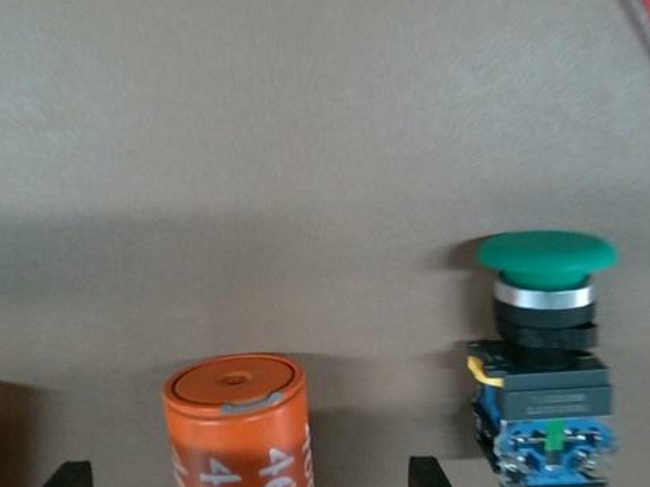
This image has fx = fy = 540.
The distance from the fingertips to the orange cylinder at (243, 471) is 0.4 in.
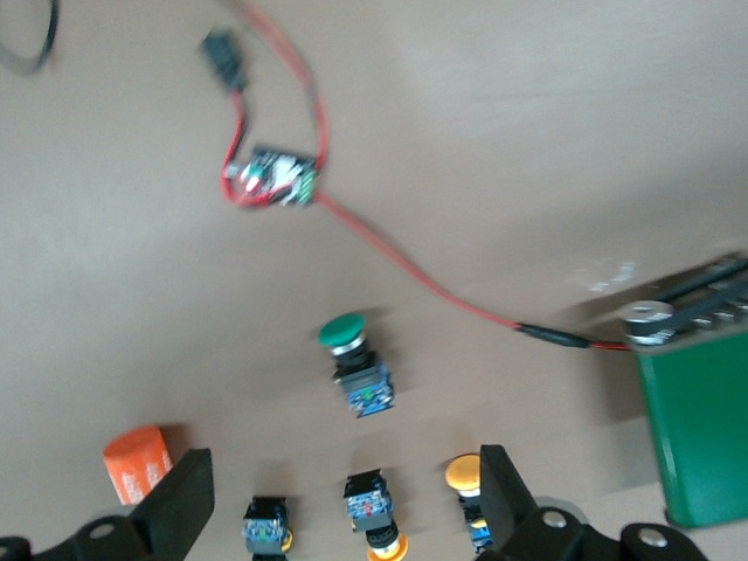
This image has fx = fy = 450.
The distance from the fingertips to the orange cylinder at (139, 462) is 11.6 in.
